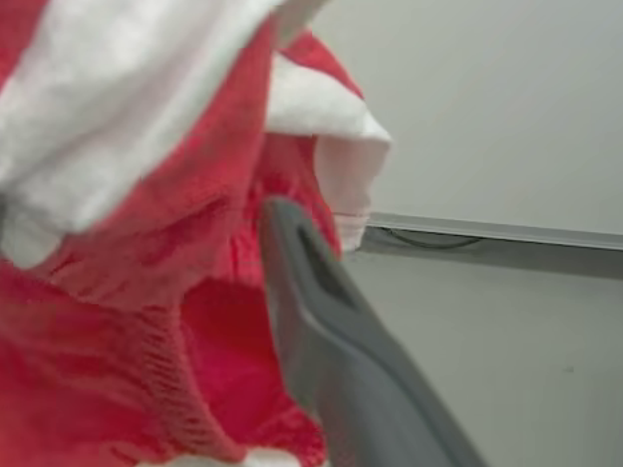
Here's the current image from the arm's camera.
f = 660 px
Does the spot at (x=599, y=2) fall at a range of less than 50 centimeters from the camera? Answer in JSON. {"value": false}
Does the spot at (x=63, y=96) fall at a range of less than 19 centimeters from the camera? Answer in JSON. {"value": true}
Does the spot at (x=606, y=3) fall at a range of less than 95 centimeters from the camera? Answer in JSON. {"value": true}
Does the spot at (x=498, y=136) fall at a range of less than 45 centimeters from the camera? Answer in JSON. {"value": false}
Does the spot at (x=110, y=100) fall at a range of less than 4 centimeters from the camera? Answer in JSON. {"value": false}
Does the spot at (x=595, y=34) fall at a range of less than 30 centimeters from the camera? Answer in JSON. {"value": false}
